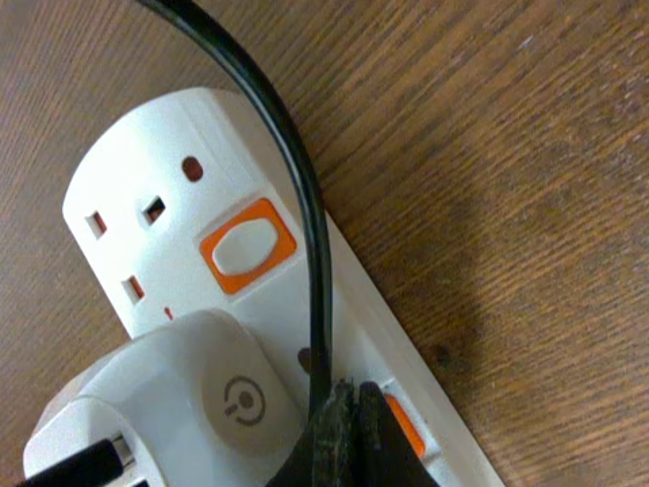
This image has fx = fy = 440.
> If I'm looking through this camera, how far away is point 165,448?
8.2 centimeters.
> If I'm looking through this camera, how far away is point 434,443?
9.7 centimeters.
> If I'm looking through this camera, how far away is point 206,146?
11.3 centimeters.
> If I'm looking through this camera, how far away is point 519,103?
9.7 centimeters.
